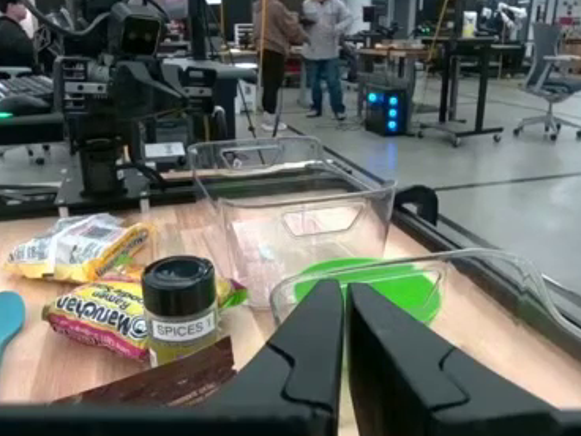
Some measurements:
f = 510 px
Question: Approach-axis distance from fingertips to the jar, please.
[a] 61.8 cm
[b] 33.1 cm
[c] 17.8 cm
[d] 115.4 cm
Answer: c

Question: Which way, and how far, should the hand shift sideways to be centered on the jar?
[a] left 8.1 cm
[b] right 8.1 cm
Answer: a

